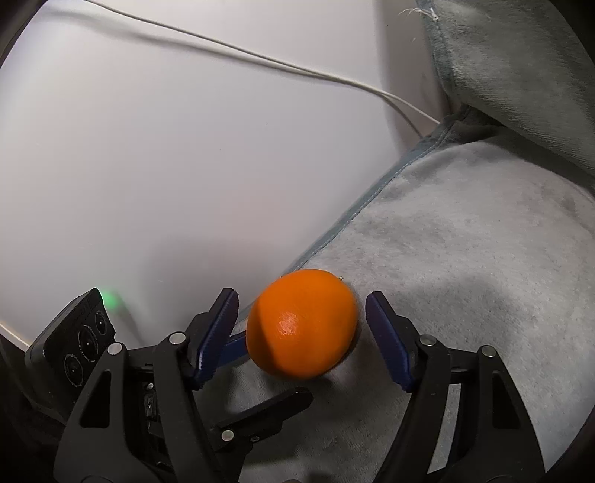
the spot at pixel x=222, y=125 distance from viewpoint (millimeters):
116
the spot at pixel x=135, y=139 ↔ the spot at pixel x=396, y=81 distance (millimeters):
181
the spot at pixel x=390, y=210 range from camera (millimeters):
158
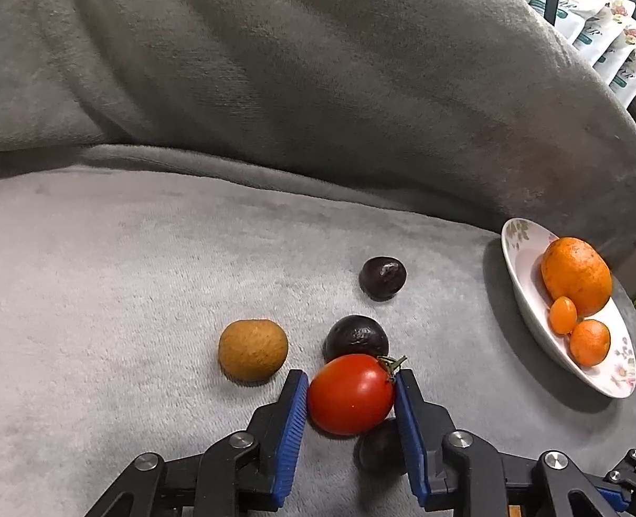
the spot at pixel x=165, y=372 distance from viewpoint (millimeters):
112
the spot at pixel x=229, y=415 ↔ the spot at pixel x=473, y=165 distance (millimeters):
222
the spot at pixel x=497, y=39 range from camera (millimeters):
140
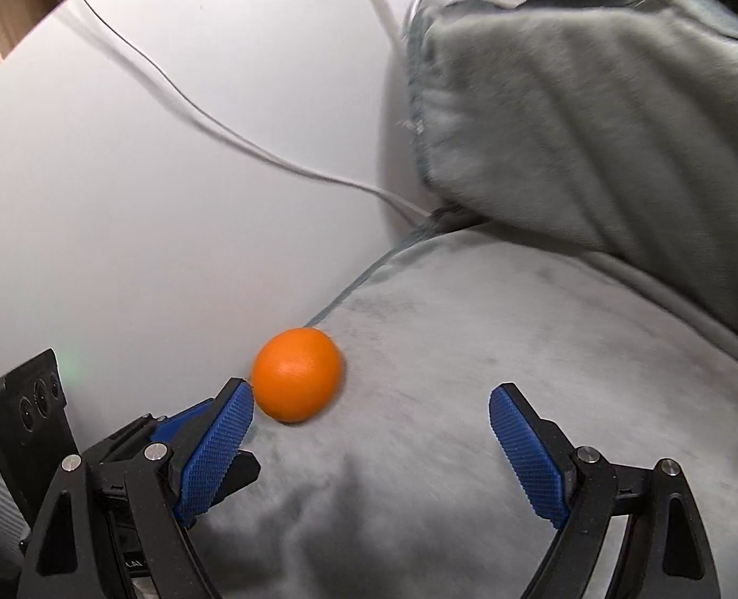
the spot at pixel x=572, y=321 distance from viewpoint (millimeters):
204
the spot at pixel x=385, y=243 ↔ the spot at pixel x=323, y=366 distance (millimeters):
160
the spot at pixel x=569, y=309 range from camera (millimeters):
211
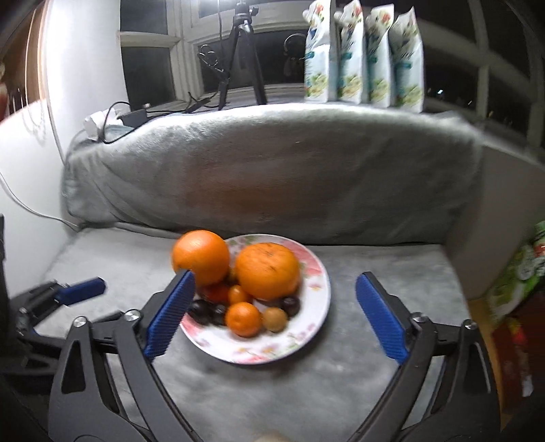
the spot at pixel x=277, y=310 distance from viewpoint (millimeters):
204
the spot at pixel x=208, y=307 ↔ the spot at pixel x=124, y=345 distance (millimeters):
168
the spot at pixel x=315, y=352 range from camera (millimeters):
183
